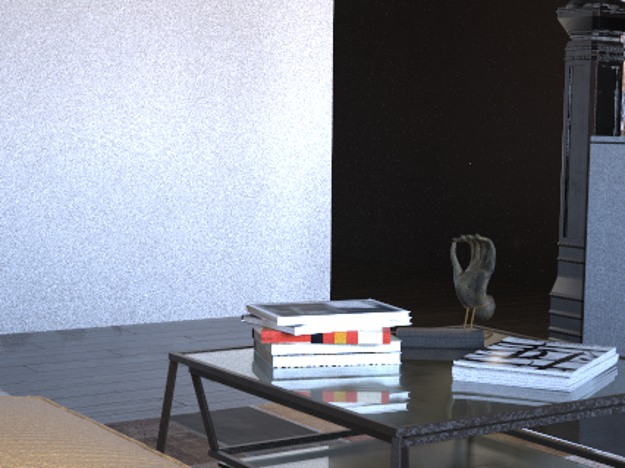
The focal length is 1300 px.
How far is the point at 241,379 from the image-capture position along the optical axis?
7.55 feet

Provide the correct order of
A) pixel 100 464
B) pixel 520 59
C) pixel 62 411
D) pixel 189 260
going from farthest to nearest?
pixel 520 59 → pixel 189 260 → pixel 62 411 → pixel 100 464

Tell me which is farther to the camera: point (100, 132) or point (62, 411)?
point (100, 132)

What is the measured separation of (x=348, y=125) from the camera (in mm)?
8709

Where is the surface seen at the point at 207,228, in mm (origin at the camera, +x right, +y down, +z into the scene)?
(-457, -23, 5794)

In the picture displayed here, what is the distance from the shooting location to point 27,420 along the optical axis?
2.02m

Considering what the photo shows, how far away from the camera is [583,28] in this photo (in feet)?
14.3

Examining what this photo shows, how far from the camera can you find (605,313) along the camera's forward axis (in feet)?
13.3

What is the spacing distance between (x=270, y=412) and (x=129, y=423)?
1.36 feet

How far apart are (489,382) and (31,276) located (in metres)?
3.44

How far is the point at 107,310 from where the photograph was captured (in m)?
5.57

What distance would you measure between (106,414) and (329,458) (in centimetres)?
145

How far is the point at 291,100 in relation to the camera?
5.97m

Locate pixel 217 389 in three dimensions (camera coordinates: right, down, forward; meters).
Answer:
(-0.31, 0.51, 4.24)

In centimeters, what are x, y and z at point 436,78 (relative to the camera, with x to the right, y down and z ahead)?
(75, -93, 787)

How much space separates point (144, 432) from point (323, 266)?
2.60 meters

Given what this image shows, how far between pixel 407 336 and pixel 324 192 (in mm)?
3488

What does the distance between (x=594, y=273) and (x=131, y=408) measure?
1.50 metres

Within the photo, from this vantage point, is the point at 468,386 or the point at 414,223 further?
the point at 414,223

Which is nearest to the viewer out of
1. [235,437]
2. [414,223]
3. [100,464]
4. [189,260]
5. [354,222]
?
[100,464]

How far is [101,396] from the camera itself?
4124 millimetres

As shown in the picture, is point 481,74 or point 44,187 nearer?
point 44,187

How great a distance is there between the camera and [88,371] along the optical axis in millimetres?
4540
